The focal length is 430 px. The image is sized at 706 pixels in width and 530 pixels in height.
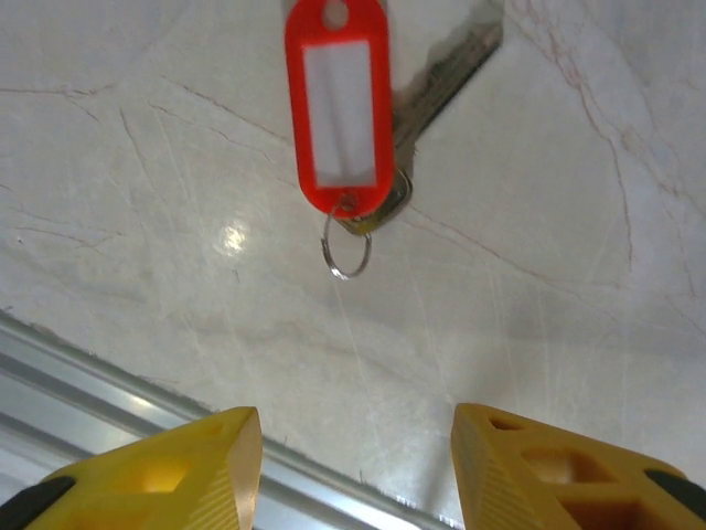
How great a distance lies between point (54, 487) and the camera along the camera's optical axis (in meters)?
0.063

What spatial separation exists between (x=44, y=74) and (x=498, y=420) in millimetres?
129

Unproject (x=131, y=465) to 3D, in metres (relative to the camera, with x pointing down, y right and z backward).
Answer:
(0.033, -0.036, -0.071)

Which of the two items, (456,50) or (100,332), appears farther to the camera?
(100,332)

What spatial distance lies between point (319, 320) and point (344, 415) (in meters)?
0.035

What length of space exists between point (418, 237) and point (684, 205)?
0.058 metres

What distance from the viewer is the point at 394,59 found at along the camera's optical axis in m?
0.092

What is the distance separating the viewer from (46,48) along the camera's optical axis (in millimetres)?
102

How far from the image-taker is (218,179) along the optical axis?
109mm

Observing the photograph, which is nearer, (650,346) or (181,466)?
(181,466)

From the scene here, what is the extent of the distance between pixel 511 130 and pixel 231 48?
0.211 ft

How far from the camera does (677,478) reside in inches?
2.41

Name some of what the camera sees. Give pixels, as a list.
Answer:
- small wire ring (348, 248)

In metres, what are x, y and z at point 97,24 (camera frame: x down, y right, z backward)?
(-0.055, -0.057, -0.098)

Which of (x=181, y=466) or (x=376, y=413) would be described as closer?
(x=181, y=466)

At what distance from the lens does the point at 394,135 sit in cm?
9.8

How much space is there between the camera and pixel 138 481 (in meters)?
0.073

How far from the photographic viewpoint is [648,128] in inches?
3.53
